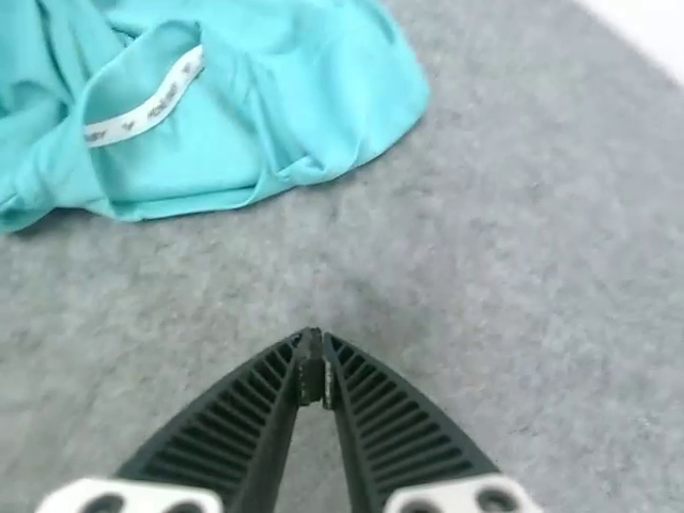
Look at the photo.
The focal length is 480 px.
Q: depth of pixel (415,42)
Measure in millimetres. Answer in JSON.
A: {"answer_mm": 303}
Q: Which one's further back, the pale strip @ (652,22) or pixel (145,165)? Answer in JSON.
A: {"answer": "pale strip @ (652,22)"}
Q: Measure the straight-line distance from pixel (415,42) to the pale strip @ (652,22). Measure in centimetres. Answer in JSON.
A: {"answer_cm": 25.8}
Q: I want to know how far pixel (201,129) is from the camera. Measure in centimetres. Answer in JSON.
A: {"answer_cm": 22.6}
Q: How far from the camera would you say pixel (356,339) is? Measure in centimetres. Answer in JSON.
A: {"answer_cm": 23.6}
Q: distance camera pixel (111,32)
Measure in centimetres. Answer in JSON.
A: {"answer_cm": 20.3}
